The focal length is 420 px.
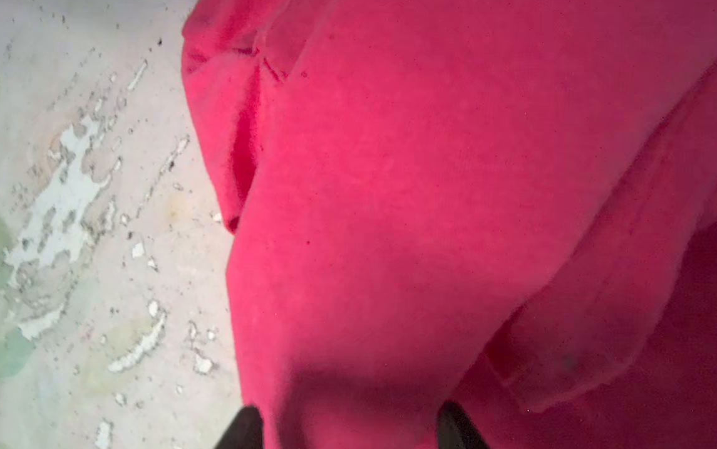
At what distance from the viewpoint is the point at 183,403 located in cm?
17.8

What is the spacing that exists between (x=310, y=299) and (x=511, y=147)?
5.4 cm

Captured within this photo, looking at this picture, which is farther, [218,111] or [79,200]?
[79,200]

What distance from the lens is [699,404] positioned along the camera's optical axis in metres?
0.113

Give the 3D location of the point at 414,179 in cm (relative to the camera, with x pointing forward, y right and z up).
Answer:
(9.1, 1.2, 0.9)

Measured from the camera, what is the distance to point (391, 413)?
0.320 ft

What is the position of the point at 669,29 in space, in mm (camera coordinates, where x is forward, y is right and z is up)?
(81, 61, 36)

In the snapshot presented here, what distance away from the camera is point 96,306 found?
0.198m

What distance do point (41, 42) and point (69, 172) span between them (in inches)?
3.03

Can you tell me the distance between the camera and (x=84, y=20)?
20.8 centimetres

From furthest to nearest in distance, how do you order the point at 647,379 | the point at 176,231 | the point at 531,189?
1. the point at 176,231
2. the point at 647,379
3. the point at 531,189

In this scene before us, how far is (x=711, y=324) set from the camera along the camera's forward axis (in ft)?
0.368

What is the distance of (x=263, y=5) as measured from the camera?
5.21 inches

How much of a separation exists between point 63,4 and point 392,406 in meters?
0.254

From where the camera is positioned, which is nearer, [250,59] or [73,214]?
[250,59]

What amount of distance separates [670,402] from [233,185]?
0.132 meters

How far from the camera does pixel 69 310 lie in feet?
0.669

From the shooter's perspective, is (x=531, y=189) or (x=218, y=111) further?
(x=218, y=111)

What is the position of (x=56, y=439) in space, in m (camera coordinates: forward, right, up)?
(0.204, -0.144, -0.094)

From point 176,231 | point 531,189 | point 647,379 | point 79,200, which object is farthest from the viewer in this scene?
point 79,200

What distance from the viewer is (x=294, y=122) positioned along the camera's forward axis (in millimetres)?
101

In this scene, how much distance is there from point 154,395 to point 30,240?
0.109 metres

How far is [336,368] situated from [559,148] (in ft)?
0.211
